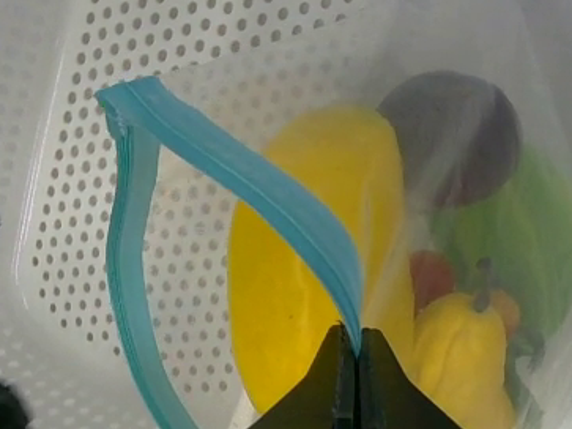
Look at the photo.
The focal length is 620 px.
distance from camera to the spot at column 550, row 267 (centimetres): 28.3
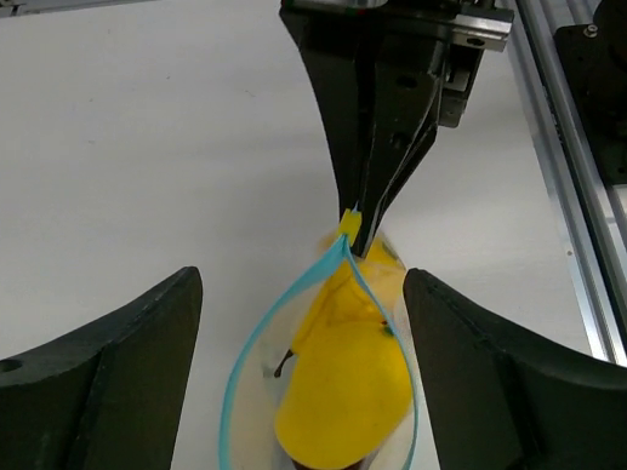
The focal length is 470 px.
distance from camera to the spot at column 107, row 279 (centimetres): 46.0
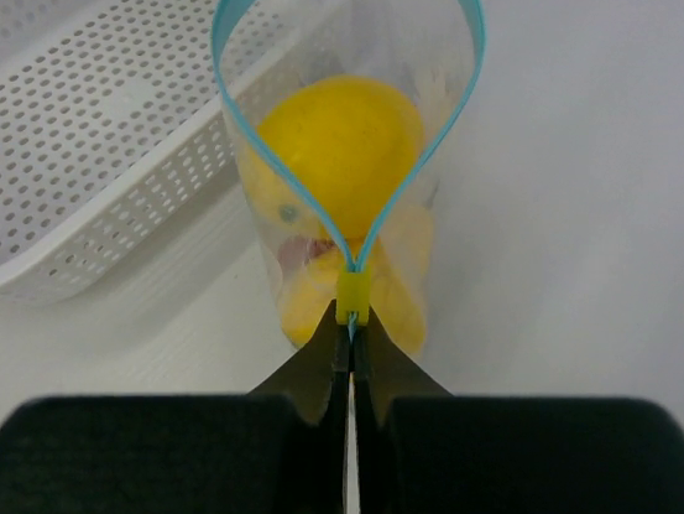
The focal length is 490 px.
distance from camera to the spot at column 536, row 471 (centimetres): 3.1
